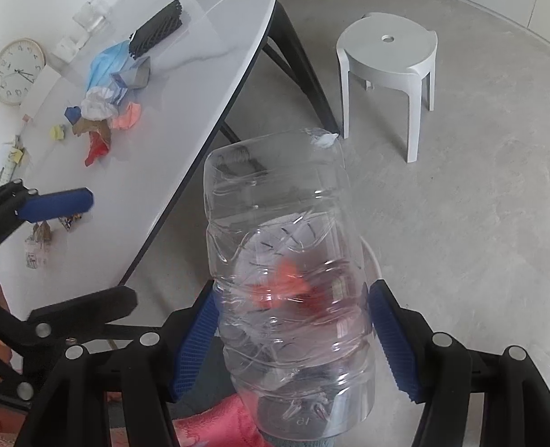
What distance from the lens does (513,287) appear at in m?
0.668

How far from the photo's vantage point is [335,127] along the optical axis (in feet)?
3.241

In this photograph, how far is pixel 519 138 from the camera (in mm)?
762

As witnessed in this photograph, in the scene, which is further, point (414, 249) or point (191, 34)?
point (414, 249)

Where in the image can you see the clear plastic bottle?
[291,279]

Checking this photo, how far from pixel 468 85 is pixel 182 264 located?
1.514 m

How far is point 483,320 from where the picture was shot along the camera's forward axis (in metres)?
0.687

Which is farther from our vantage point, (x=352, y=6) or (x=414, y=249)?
(x=352, y=6)

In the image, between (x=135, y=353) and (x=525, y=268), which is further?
(x=525, y=268)

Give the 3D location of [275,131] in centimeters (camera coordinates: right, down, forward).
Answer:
(0.1, -39.9, 115.4)

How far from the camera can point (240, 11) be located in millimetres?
336

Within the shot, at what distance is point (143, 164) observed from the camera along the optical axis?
12.06 inches

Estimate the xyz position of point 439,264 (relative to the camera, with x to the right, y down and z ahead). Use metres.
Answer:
(0.543, 0.142, 0.796)

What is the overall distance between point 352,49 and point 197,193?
0.889m

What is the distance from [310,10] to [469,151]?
126.9cm

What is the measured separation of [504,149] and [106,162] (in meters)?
1.247

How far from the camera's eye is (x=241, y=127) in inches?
48.23

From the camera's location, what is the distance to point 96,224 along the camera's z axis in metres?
0.316
